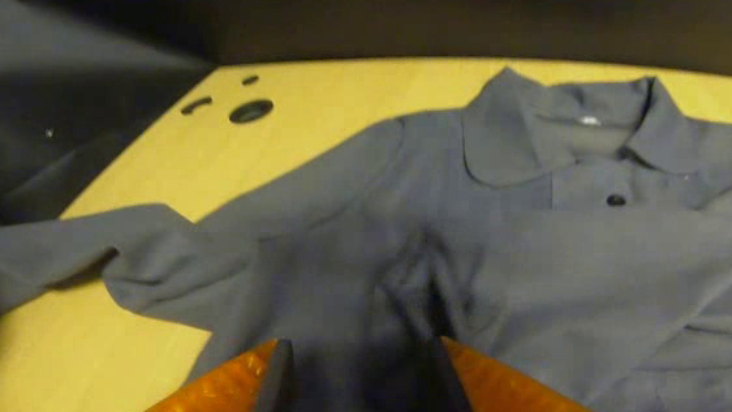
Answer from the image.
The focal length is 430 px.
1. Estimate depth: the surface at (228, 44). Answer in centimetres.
49.8
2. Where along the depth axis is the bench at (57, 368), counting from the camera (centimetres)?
23.2
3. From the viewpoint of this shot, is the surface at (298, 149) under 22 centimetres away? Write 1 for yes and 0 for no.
0
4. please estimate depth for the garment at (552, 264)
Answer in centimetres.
21.3
